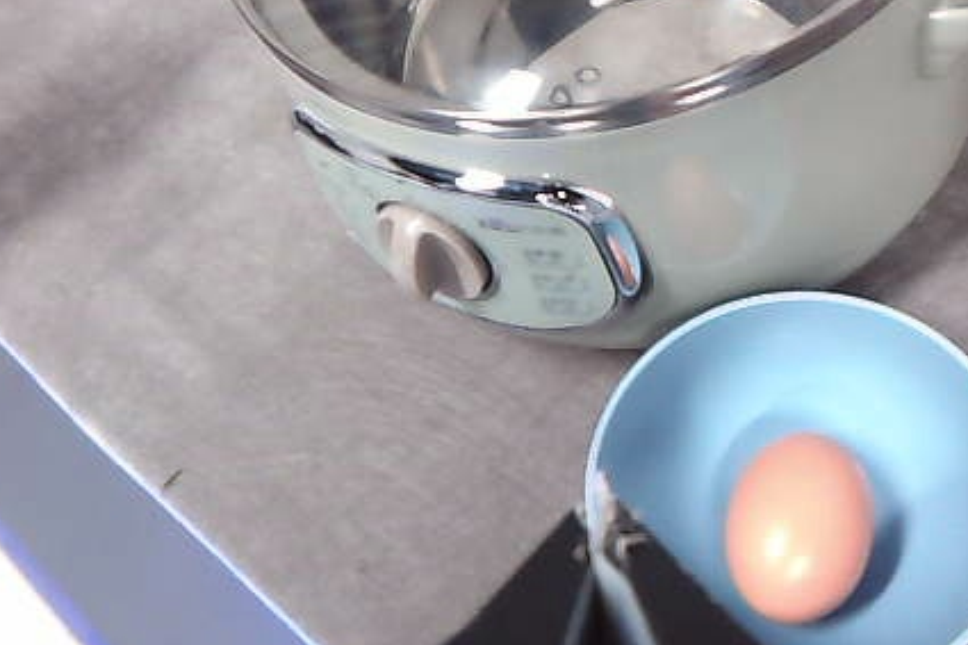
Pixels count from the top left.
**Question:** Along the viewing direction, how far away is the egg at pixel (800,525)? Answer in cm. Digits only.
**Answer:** 29.6

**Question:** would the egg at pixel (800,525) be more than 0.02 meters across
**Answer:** Yes

